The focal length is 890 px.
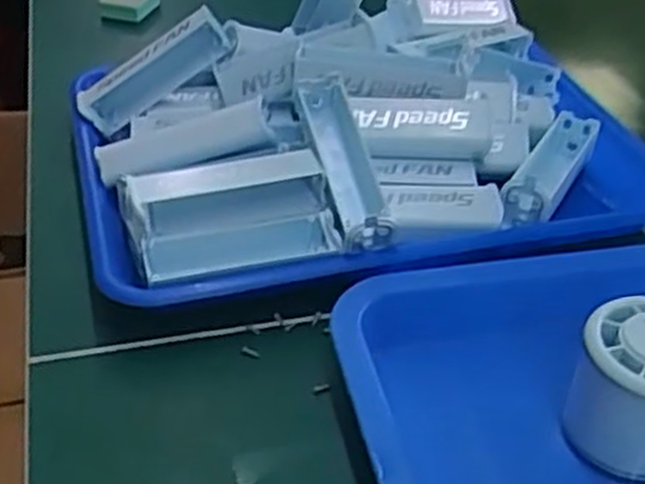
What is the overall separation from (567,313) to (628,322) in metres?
0.063

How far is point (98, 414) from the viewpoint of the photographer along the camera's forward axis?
0.406 metres

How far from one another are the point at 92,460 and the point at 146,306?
0.264 feet

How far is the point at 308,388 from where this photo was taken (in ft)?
1.357

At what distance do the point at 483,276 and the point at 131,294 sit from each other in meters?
0.170

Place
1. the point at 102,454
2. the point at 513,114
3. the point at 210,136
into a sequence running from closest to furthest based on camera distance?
1. the point at 102,454
2. the point at 210,136
3. the point at 513,114

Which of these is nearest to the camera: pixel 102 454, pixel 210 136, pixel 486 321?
pixel 102 454

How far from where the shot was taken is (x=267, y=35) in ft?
1.834

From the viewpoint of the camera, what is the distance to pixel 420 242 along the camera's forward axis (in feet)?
1.517

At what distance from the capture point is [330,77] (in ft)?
1.589

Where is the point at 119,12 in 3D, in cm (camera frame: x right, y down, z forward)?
(-16.5, -18.7, 71.5)

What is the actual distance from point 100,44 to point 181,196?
347 mm

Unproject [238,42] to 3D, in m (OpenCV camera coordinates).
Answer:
(-0.052, -0.125, 0.552)

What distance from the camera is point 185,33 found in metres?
0.539

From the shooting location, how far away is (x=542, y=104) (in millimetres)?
600

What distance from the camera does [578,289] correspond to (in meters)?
0.437

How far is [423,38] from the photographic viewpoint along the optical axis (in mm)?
584

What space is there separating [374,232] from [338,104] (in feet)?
0.291

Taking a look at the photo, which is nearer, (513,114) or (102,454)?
(102,454)

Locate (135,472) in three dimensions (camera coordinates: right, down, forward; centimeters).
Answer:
(-8.0, 9.9, 37.7)

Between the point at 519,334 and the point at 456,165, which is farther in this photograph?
the point at 456,165

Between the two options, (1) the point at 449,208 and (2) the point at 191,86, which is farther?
(2) the point at 191,86

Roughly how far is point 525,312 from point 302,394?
4.50 inches
